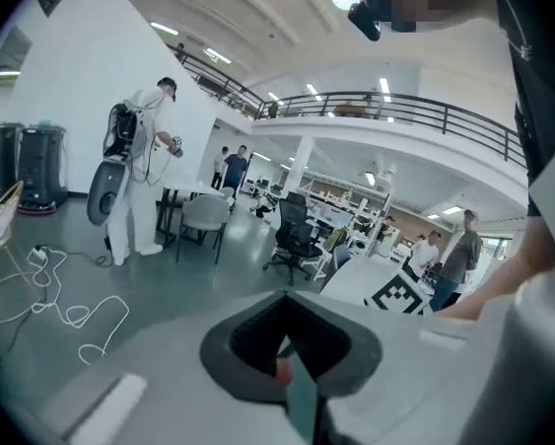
I'm trying to tell which is farther from the camera, pixel 186,161 or pixel 301,145.
Answer: pixel 301,145
Give the 3D distance separating pixel 186,161 and pixel 294,183. Give it in feet. A rough figure will do. Just the number.
Answer: 7
Could you tell me how far apart pixel 350,266 and pixel 312,142 really are, in feet? A rough figure will do. Just the number.
Answer: 10
How far away from the viewer does pixel 215,114 sit, in feet? A rough figure will do. Just the number.
Answer: 8
How far from pixel 301,145 is pixel 215,114, in feet? A rough figure will do. Just the number.
Answer: 6
Looking at this photo, what's the depth of pixel 312,142, in feet? A rough figure will do. Just the number.
Answer: 10
which is nearer, pixel 221,259 or pixel 294,183
Answer: pixel 221,259
